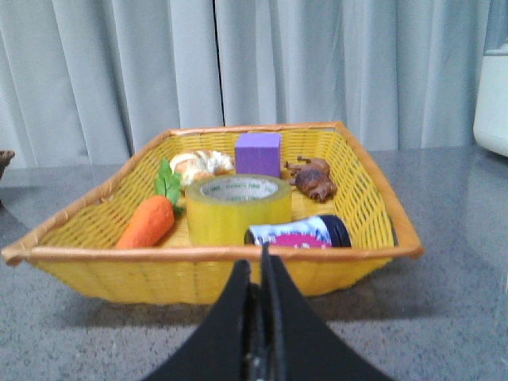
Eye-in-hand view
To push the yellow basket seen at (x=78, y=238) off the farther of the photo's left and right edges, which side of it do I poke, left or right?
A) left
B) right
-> A) left
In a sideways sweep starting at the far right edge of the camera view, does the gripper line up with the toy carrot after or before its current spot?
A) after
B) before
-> A) after
